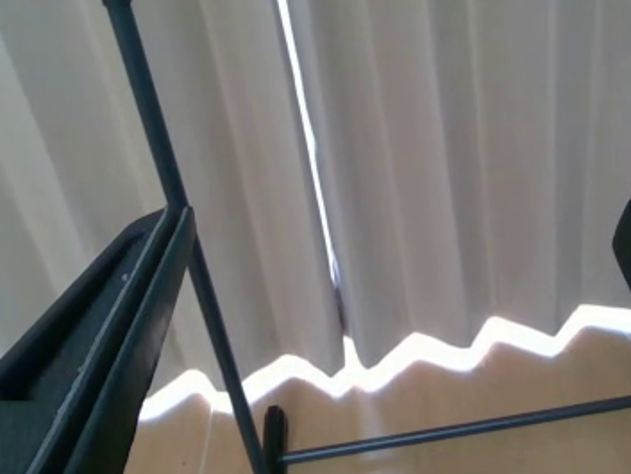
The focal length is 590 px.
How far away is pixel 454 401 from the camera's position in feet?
3.356

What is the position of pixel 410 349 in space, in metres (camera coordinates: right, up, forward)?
(0.182, -0.218, 1.121)

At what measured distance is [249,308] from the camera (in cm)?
109.0

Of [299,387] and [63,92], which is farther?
[299,387]

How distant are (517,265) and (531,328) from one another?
14.6 cm

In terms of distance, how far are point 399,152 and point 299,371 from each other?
488mm

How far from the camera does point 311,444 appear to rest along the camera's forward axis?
3.319 feet

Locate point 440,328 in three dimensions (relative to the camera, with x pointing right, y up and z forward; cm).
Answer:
(23.3, -17.1, 108.3)

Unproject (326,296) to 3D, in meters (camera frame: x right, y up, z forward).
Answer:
(0.017, -0.104, 1.034)

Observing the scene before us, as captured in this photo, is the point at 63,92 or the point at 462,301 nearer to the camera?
the point at 63,92

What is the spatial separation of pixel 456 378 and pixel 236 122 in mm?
604

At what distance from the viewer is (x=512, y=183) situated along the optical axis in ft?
3.058

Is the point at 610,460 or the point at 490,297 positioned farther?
the point at 490,297

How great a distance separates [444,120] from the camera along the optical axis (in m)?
0.866

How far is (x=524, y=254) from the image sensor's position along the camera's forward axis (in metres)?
1.000

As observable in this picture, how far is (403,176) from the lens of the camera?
93.9cm

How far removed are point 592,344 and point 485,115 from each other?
507mm

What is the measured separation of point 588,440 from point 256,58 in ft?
2.571

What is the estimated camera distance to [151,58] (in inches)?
33.13

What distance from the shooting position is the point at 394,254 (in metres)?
1.019

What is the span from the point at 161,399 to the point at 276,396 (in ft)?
0.761
